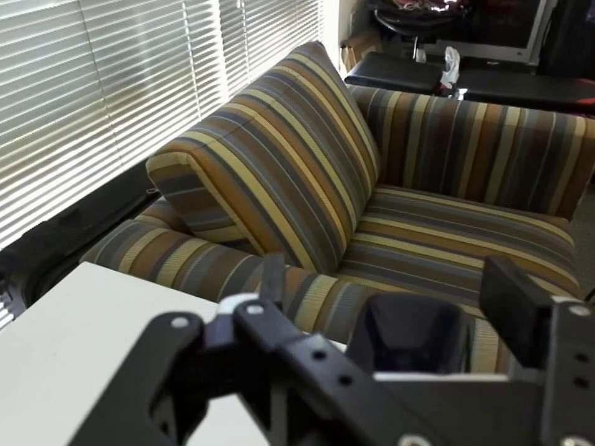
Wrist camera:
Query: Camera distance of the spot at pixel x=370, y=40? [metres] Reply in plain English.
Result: In this image, the depth of the spot at pixel x=370, y=40 is roughly 2.549 m.
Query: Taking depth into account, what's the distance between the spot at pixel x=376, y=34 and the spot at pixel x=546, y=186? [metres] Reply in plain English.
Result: Measured point to point, the spot at pixel x=376, y=34 and the spot at pixel x=546, y=186 are 1.850 m apart.
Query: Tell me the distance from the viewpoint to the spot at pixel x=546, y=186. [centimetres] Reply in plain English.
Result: From the viewpoint of this photo, the spot at pixel x=546, y=186 is 105.0 cm away.
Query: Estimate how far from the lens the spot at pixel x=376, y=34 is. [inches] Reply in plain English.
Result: The distance from the camera to the spot at pixel x=376, y=34 is 102.6 in.
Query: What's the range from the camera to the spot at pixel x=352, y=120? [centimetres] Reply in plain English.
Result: The spot at pixel x=352, y=120 appears at a camera distance of 105.4 cm.
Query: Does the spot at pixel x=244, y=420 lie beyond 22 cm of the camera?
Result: Yep
